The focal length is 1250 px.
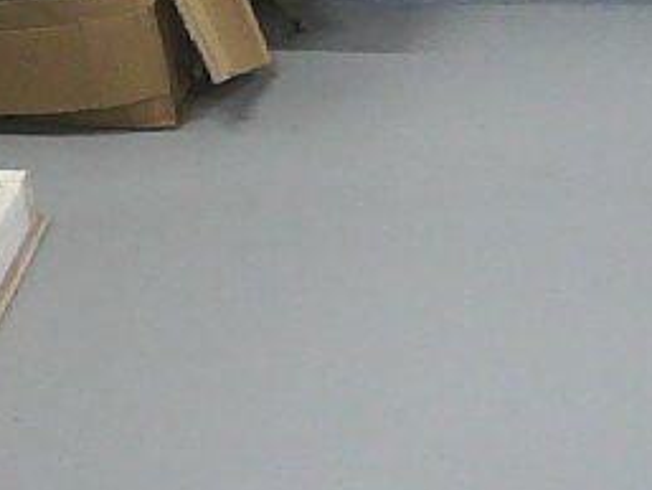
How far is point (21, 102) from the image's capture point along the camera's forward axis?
2.127 metres

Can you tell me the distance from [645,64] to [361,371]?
104.1cm

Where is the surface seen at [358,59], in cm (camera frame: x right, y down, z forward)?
(6.2, -34.6, 239.1)

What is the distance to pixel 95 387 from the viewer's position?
62.53 inches

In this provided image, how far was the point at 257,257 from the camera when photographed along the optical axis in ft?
6.006

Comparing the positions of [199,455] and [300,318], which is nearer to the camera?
[199,455]

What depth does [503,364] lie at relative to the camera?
5.273ft

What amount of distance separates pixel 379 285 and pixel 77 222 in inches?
19.26

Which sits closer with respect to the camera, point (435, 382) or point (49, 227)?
point (435, 382)

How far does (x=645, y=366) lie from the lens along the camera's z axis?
1.595 meters

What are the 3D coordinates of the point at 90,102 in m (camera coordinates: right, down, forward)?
(-0.392, -0.235, 2.121)

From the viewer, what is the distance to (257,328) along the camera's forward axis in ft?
5.521

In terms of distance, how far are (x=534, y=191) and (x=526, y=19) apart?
66.9cm

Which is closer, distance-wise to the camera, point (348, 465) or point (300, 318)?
point (348, 465)

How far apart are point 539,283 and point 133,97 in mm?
784

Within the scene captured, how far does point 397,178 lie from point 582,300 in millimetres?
416

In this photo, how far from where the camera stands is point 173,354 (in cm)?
164.0

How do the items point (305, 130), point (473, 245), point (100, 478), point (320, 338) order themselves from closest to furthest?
point (100, 478), point (320, 338), point (473, 245), point (305, 130)

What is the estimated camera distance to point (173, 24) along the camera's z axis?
213.6cm

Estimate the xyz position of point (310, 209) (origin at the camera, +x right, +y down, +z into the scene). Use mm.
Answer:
(-23, -54, 1941)

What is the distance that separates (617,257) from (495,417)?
0.408m

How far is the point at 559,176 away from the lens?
2005mm

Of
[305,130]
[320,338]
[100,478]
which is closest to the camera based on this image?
[100,478]
